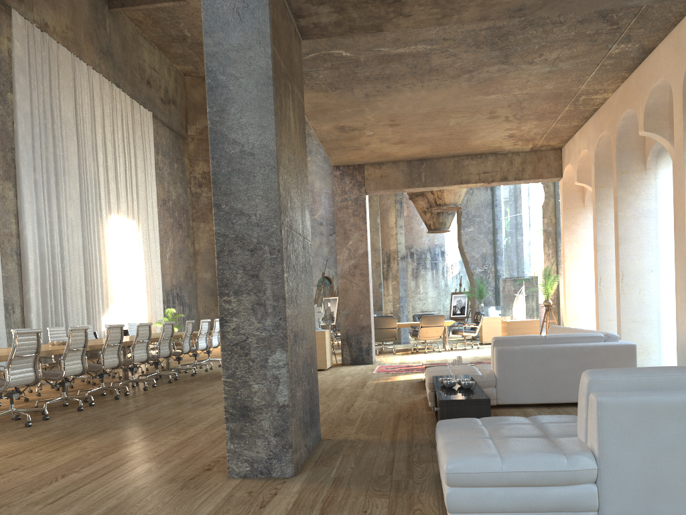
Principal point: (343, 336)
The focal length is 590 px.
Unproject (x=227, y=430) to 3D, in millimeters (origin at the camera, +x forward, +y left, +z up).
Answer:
(3848, 755, -612)

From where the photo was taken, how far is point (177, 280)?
2378cm

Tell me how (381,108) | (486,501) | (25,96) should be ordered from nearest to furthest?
(486,501)
(381,108)
(25,96)

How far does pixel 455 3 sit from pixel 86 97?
52.7ft

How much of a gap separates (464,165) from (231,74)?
8059 millimetres

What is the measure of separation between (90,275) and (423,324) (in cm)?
995

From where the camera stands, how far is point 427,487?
3.45m

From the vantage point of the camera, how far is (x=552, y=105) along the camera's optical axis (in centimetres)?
843

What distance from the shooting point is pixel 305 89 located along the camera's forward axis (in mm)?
7377

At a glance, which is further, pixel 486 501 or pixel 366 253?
pixel 366 253

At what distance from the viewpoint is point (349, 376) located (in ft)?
31.2

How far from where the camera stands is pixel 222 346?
3825mm

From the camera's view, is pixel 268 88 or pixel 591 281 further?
pixel 591 281

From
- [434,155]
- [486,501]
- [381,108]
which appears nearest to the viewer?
[486,501]

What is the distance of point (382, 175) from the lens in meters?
11.2

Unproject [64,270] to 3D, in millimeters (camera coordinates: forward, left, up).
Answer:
(15724, 7434, 1777)

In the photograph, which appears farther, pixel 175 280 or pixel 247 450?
pixel 175 280

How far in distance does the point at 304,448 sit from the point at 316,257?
21661mm

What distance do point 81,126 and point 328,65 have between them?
12.9 m

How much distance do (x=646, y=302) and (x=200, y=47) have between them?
20.7 metres

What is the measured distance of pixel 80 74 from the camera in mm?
16956

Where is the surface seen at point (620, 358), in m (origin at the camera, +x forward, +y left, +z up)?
(5.76, -2.72, -0.21)

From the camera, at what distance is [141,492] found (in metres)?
3.63
